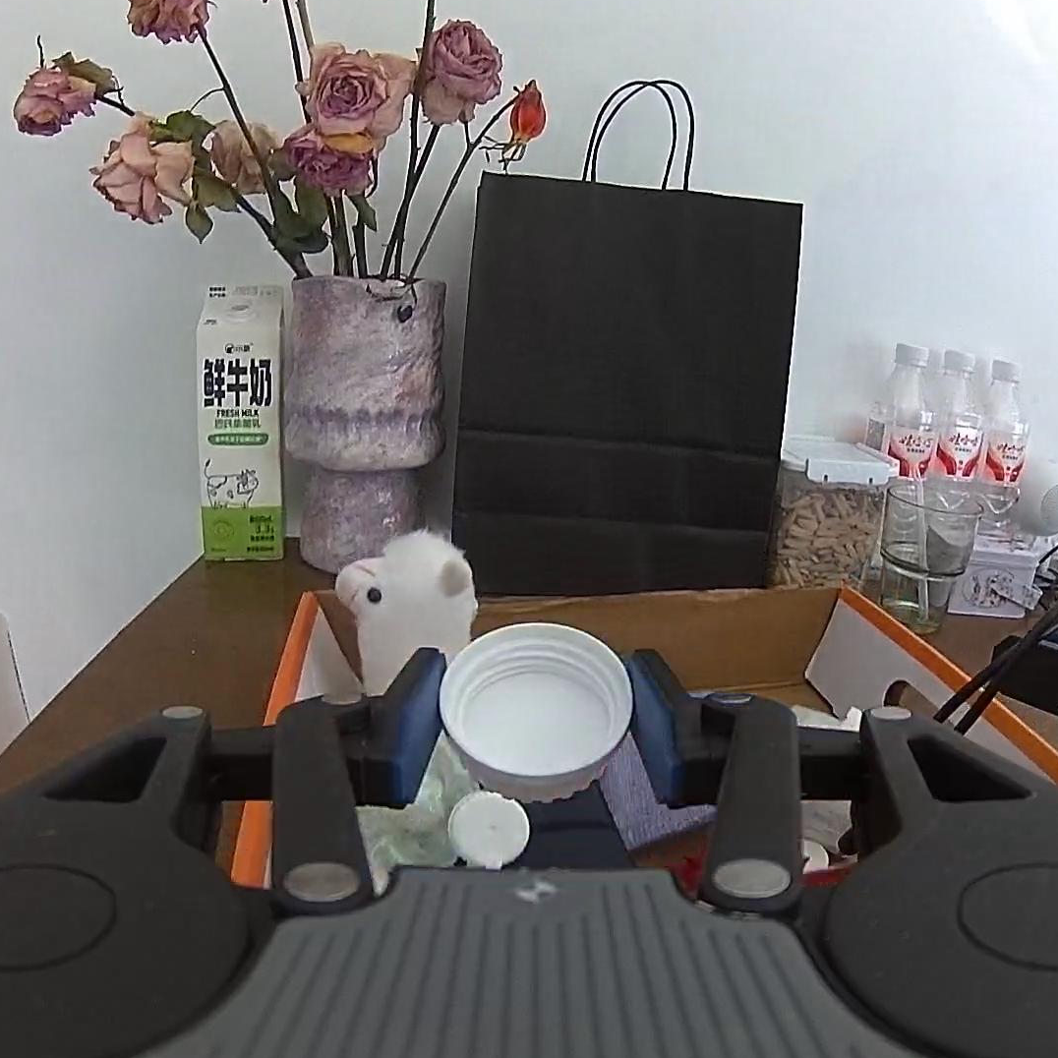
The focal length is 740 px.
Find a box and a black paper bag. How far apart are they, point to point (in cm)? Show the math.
Box: at (995, 584), depth ≈ 56.5 cm
Black paper bag: at (629, 318), depth ≈ 54.3 cm
Gap in the image plane ≈ 40.4 cm
Depth gap = 56.5 - 54.3 = 2.2 cm
Distance = sqrt(gap in the image plane^2 + depth gap^2) = sqrt(40.4^2 + 2.2^2) = 40.5 cm
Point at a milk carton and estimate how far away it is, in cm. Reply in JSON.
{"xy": [241, 323], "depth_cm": 55.3}
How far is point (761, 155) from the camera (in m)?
0.604
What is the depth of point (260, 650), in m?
0.456
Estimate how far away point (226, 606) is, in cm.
51.2
